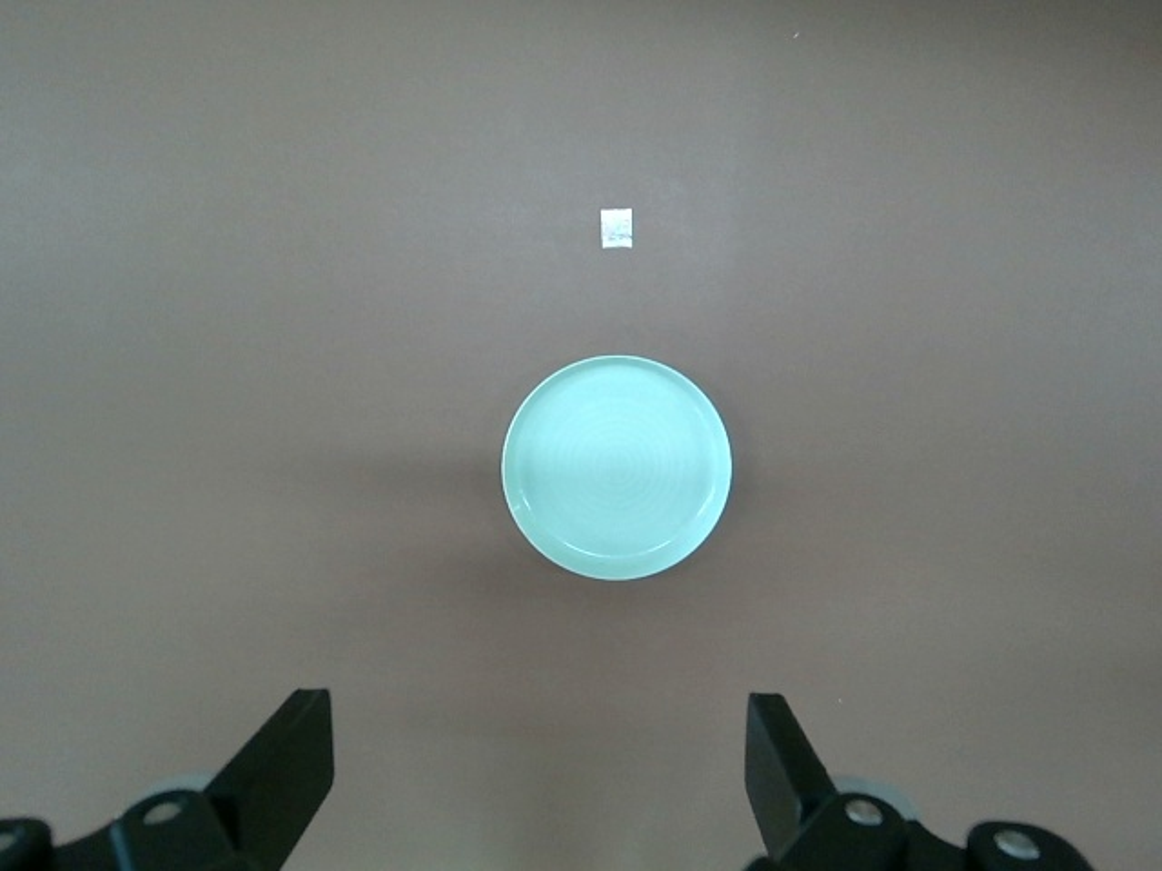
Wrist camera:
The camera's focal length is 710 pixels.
Q: Determine the 3D coordinates of the small white tag in the camera frame, defined as x right, y down, z forward, and express them in inches.
A: 0.9, -6.9, 21.6
